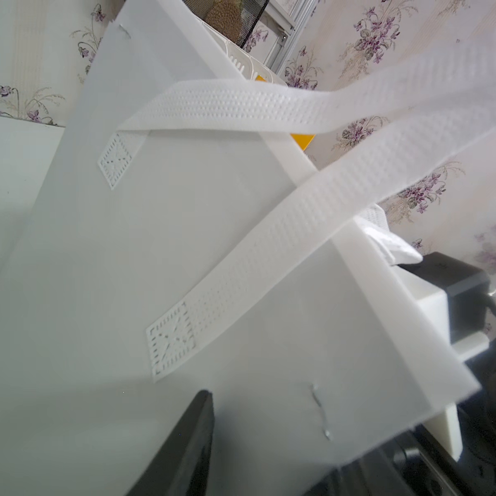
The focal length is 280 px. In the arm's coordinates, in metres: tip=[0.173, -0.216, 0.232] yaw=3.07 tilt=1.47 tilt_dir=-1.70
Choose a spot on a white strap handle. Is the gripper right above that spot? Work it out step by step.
White strap handle: at (460, 88)
Going straight down, the gripper lands at: (270, 401)
Gap right in the picture: about -0.007 m, ignoring height (the point only appears right of the landing spot because of the viewpoint)
Gap up in the picture: about 0.030 m
Picture right, in the arm's axes = (cos(yaw), sin(yaw)) = (cos(3.07), sin(3.07)) = (-0.997, 0.072)
Picture up, in the arm's axes = (-sin(yaw), cos(yaw)) = (-0.072, -0.997)
Move = gap right * picture right + gap up * picture up = -0.007 * (-0.997, 0.072) + 0.030 * (-0.072, -0.997) = (0.005, -0.030) m
Target = tip + move = (0.173, -0.216) + (0.005, -0.030) = (0.178, -0.246) m
Length of the move = sqrt(0.005^2 + (-0.030)^2) = 0.030 m
Lined up (within 0.02 m)? 0.030 >= 0.02, so no
